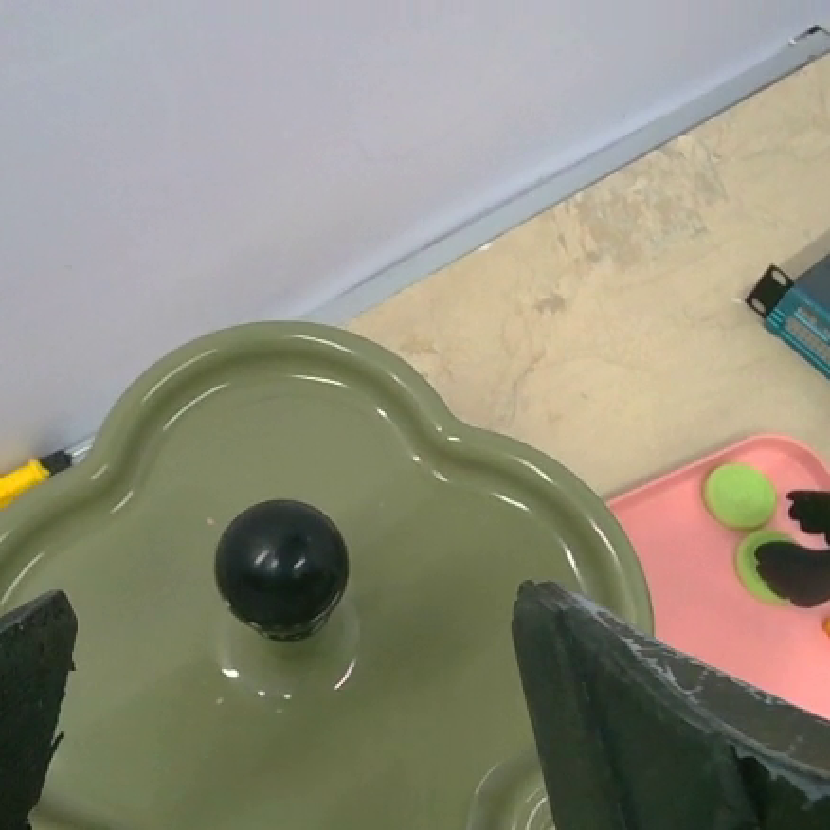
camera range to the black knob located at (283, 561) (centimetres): 17
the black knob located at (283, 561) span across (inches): 1
